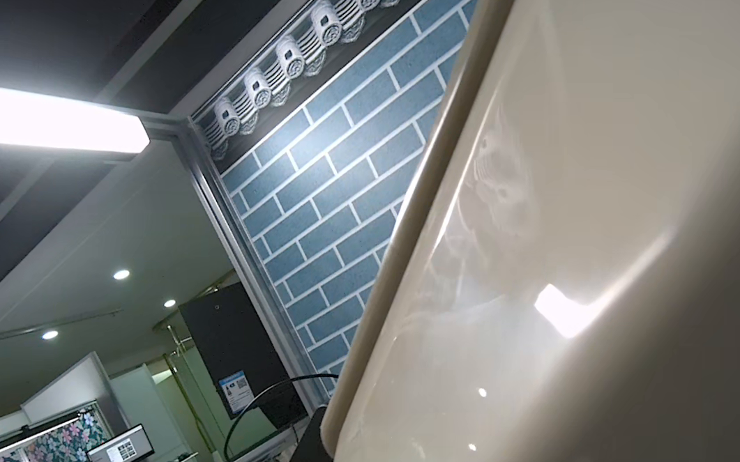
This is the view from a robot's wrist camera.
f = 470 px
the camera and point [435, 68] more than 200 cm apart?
Nope.
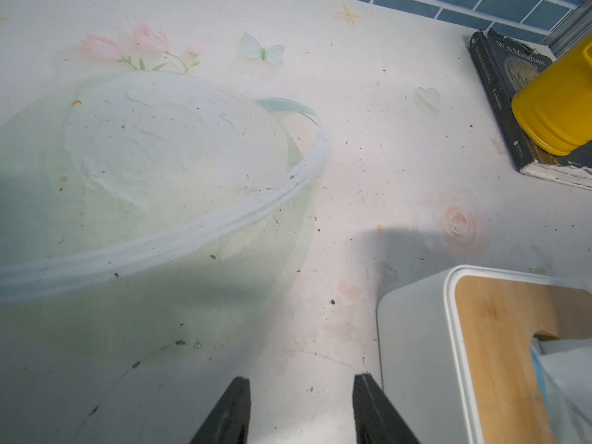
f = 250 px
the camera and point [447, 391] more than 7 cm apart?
Yep.
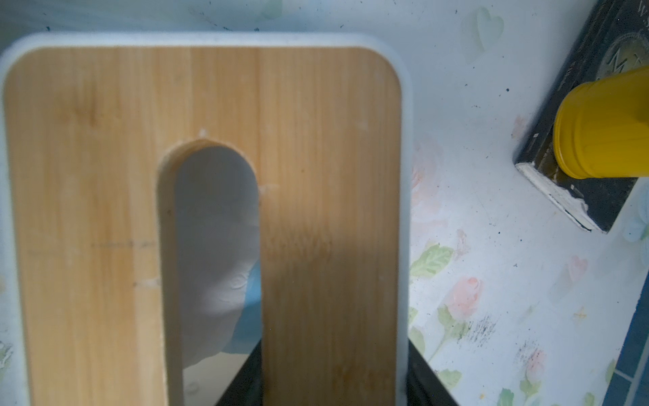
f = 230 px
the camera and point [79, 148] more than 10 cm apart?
Nope.
